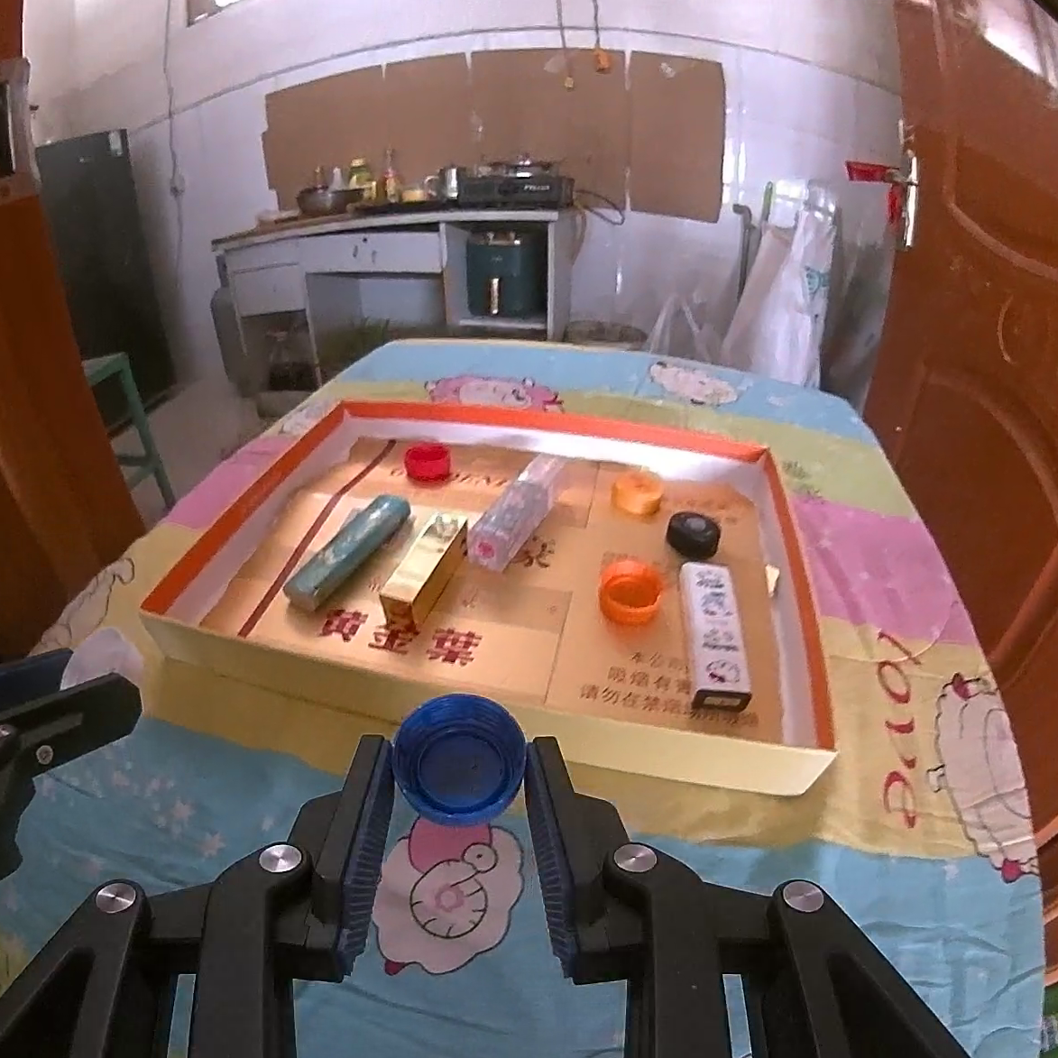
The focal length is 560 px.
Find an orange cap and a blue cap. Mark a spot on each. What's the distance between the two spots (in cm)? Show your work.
Orange cap: at (631, 586), depth ≈ 25.3 cm
Blue cap: at (461, 749), depth ≈ 12.2 cm
Offset across the image ≈ 8.9 cm
Depth offset = 25.3 - 12.2 = 13.1 cm
Straight-line distance = sqrt(offset across the image^2 + depth offset^2) = sqrt(8.9^2 + 13.1^2) = 15.8 cm
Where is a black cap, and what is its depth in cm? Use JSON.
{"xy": [691, 533], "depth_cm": 27.1}
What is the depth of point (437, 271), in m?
1.47
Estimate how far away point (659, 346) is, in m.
1.13
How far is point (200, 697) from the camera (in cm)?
23.2
